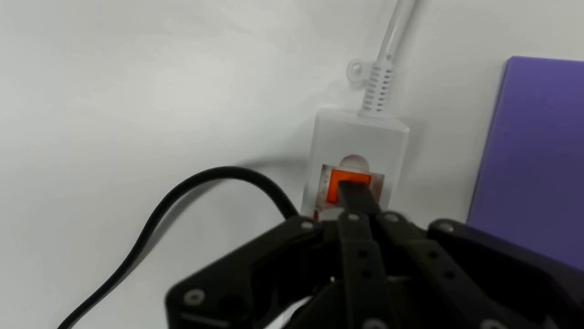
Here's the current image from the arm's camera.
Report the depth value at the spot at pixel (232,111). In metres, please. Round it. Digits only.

0.22

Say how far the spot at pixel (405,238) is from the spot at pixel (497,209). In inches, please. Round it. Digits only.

5

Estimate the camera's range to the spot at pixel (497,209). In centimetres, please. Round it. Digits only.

21

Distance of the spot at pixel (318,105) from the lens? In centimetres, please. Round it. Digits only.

21

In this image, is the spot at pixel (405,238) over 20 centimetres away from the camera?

No

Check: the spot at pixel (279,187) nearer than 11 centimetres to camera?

No

